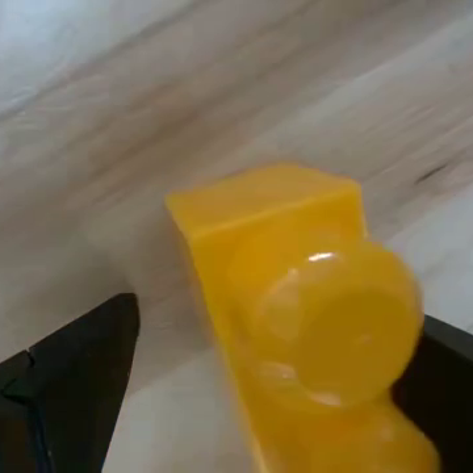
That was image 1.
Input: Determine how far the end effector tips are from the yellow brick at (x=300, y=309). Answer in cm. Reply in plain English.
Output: Looks like 4.9 cm.
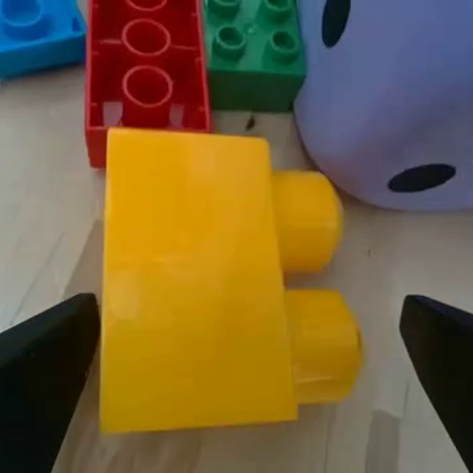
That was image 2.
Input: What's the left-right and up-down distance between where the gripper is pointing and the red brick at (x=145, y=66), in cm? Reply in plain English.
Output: Needs 2.9 cm to the left and 6.0 cm up to point at the red brick at (x=145, y=66).
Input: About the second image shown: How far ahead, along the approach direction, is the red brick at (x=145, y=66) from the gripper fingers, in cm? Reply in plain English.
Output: Around 2.1 cm forward.
